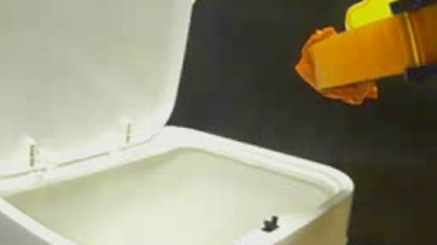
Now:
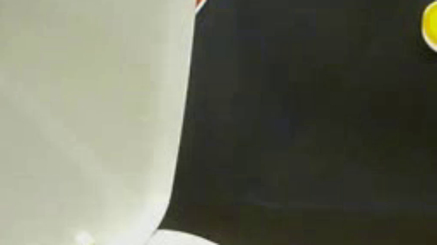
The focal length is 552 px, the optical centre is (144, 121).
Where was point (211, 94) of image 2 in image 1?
[195, 67]
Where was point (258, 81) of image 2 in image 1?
[228, 59]
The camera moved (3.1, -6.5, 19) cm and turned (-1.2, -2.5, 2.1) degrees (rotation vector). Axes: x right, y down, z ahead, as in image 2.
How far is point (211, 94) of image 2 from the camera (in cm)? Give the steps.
Match in image 1: (195, 67)
Lens distortion: too large to triangulate
Estimated depth ~ 47.3 cm
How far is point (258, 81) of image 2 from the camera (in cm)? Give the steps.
Match in image 1: (228, 59)
Lens distortion: too large to triangulate
Estimated depth ~ 45.9 cm
